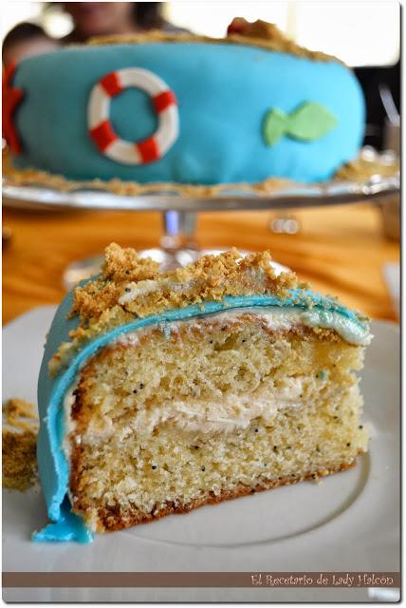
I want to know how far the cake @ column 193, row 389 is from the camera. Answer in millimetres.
Around 335 mm.

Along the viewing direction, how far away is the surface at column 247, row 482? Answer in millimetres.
Around 353 mm.

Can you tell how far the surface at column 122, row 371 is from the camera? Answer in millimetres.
Around 321 mm.

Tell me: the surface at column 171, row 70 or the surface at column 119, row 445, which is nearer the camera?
The surface at column 119, row 445.

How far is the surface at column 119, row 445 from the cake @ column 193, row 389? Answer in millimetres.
Around 34 mm.

